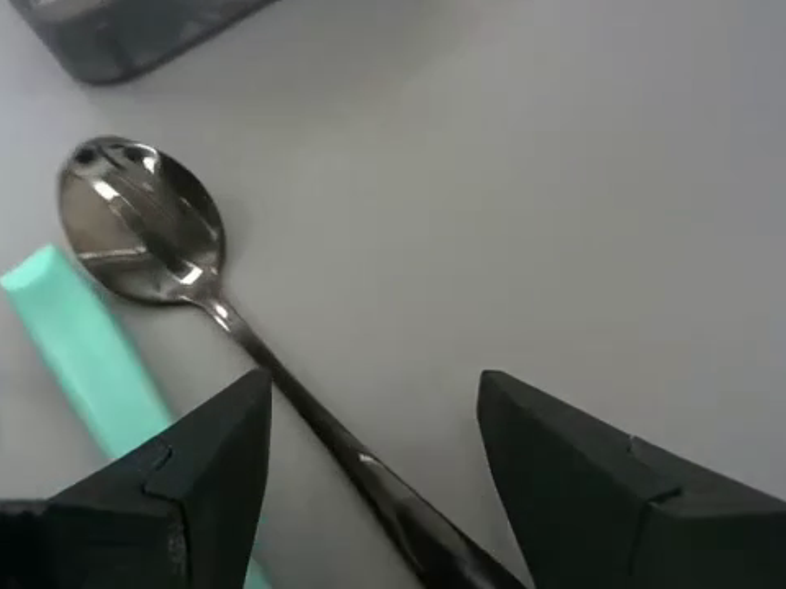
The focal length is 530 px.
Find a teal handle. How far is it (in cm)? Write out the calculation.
Pixel: (89, 354)
Opposite edges: (51, 371), (118, 329)
Span in the image = sqrt((118 - 51)^2 + (371 - 329)^2) = 79 px
Actual span ≈ 1.8 cm
Distance from the camera = focal length * actual span / span in the image = 530 * 1.8 / 79 = 12.1 cm
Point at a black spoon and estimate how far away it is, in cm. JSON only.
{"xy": [154, 246], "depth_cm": 13.8}
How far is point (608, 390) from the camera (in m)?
0.11
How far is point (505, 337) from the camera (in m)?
0.12
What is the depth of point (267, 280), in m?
0.14
